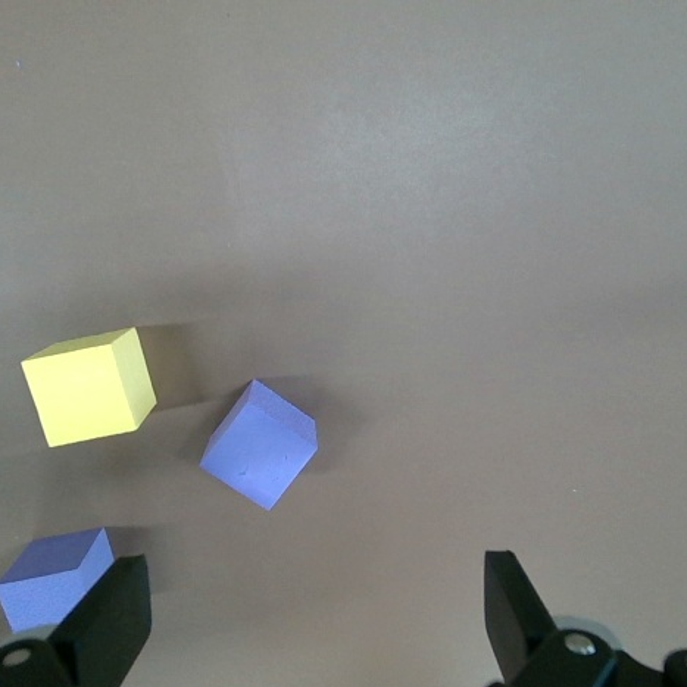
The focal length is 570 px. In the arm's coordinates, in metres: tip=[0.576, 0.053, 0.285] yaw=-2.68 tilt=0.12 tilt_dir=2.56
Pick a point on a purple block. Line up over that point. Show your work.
Purple block: at (55, 570)
Spot straight below the gripper: (313, 350)
Offset right in the image ≈ -0.193 m
Offset up in the image ≈ -0.148 m
Image right, in the arm's axes = (cos(yaw), sin(yaw)) = (cos(-2.68), sin(-2.68)) = (-0.895, -0.445)
Image up, in the arm's axes = (-sin(yaw), cos(yaw)) = (0.445, -0.895)
Move = offset right * image right + offset up * image up = -0.193 * (-0.895, -0.445) + (-0.148) * (0.445, -0.895) = (0.107, 0.218) m
Target = tip + move = (0.576, 0.053) + (0.107, 0.218) = (0.683, 0.271) m
Length of the move = sqrt(0.107^2 + 0.218^2) = 0.243 m
Already lined up (within 0.02 m)? 0.243 >= 0.02, so no
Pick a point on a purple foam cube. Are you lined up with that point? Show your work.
Purple foam cube: at (265, 442)
Spot straight below the gripper: (313, 350)
Offset right in the image ≈ -0.035 m
Offset up in the image ≈ -0.052 m
Image right, in the arm's axes = (cos(yaw), sin(yaw)) = (cos(-2.68), sin(-2.68)) = (-0.895, -0.445)
Image up, in the arm's axes = (-sin(yaw), cos(yaw)) = (0.445, -0.895)
Move = offset right * image right + offset up * image up = -0.035 * (-0.895, -0.445) + (-0.052) * (0.445, -0.895) = (0.008, 0.062) m
Target = tip + move = (0.576, 0.053) + (0.008, 0.062) = (0.584, 0.115) m
Length of the move = sqrt(0.008^2 + 0.062^2) = 0.063 m
Lined up (within 0.02 m)? 0.063 >= 0.02, so no
